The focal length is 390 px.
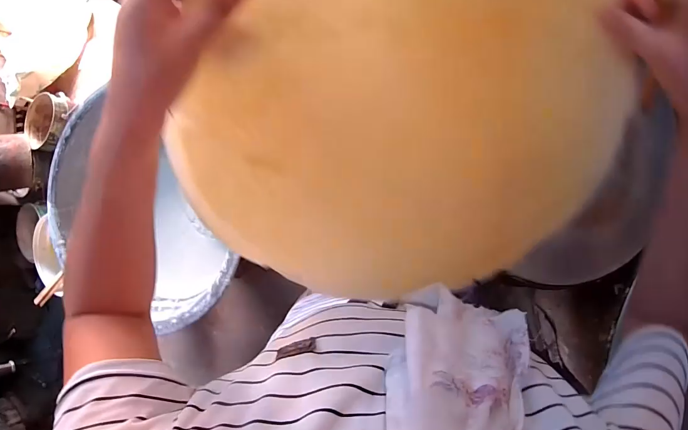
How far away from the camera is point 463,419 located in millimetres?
186

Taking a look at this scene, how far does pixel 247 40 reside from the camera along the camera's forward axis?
22.7 cm

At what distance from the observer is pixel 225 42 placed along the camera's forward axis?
0.744ft

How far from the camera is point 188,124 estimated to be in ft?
0.88

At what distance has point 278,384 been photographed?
0.782 feet

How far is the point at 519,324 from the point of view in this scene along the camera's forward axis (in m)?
0.28

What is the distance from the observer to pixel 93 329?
0.830 ft

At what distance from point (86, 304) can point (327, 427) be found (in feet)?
0.70

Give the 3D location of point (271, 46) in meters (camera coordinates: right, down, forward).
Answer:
(-0.045, -0.109, 0.230)

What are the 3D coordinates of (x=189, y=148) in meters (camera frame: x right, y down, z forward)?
(-0.119, -0.051, 0.278)

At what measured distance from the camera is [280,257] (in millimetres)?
337

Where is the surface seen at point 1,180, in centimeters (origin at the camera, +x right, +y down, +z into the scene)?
(-153.4, -12.3, 122.6)

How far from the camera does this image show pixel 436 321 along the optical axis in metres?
0.26
